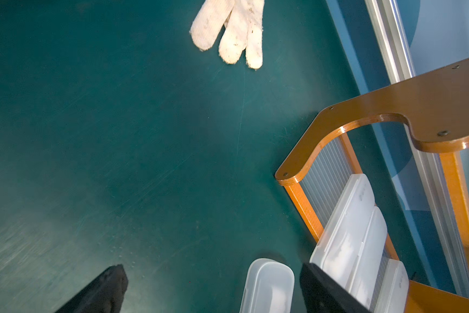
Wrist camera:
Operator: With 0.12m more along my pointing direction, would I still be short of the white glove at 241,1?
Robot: Yes
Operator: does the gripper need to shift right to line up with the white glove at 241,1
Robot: Yes
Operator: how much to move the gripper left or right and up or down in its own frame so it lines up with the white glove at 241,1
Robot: 0.036m to the right, 0.156m up
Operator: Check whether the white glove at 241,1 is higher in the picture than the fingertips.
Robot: Yes
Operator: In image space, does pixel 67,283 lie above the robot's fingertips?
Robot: No
